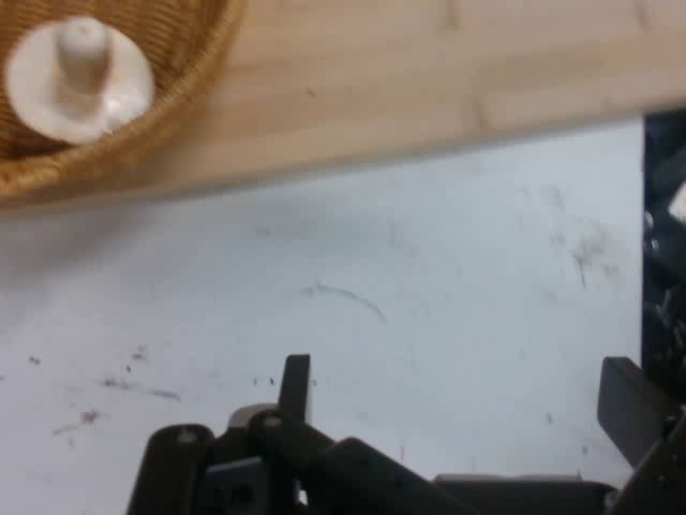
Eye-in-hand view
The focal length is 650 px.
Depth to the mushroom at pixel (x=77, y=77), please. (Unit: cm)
33.9 centimetres
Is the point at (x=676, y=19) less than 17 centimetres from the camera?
no
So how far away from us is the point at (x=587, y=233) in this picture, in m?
0.400 metres
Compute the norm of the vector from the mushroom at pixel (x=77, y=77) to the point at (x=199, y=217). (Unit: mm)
103 millimetres
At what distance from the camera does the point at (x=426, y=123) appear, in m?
0.407 metres
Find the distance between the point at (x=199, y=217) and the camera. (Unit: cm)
39.6 centimetres
